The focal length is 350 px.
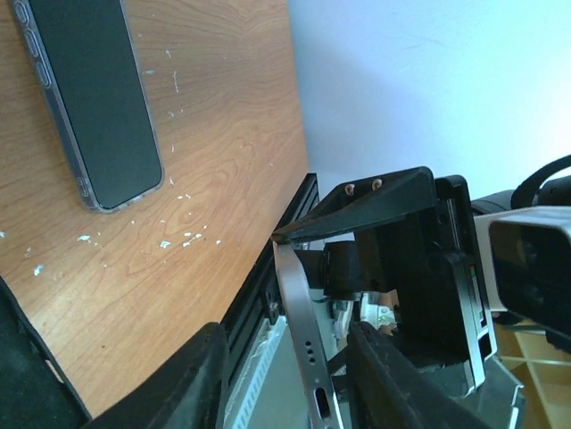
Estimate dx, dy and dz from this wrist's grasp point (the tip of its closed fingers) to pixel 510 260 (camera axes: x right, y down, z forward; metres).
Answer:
(0.097, -0.015, 0.054)

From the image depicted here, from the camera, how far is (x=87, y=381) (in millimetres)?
217

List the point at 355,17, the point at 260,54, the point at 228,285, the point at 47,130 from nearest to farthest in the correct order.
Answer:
the point at 47,130
the point at 228,285
the point at 260,54
the point at 355,17

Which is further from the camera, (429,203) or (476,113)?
(476,113)

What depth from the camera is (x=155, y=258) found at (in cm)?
28.1

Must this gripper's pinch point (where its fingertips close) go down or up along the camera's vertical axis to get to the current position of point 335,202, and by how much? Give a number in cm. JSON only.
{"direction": "up", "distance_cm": 4.2}

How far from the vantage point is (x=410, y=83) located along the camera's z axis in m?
0.680

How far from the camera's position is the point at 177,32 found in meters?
0.313

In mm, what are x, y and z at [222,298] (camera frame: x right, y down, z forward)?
(-67, 92, 387)

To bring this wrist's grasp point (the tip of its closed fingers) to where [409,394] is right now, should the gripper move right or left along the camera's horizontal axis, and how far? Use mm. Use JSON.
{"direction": "right", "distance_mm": 19}

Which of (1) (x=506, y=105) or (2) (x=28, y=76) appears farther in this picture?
(1) (x=506, y=105)

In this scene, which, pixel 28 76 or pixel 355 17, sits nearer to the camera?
pixel 28 76

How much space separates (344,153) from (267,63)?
0.998ft

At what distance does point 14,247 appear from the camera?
0.580 ft

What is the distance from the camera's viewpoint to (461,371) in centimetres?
17.2

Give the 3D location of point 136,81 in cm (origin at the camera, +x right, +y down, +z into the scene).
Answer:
(-10.5, -9.5, 24.8)

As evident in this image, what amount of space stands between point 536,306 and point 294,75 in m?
0.627

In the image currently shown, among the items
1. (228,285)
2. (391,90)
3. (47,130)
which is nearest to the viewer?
(47,130)

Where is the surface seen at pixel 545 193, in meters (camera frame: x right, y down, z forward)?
(0.156, -0.013, 0.205)

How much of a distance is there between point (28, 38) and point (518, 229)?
0.827 feet

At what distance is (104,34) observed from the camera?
0.220 meters

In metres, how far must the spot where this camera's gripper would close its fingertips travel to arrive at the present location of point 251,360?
0.387

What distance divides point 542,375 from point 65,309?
4.716m

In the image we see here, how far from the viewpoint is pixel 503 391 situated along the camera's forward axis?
2.252ft

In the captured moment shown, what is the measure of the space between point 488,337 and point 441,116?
608mm

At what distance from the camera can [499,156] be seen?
27.49 inches

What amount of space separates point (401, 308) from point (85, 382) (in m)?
0.200
